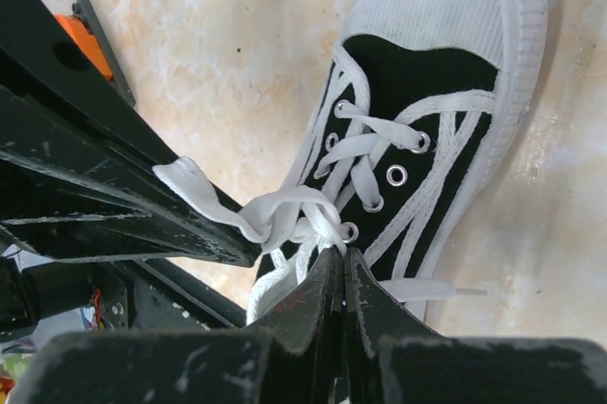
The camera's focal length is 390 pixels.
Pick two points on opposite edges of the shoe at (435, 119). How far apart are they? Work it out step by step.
True size ≈ 15.8 cm
Edges: (259, 270), (546, 25)
Apparent size = sqrt((546 - 259)^2 + (270 - 25)^2) = 377 px
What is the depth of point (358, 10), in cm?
16.7
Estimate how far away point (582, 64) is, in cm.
15.6
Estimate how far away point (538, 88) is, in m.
0.167
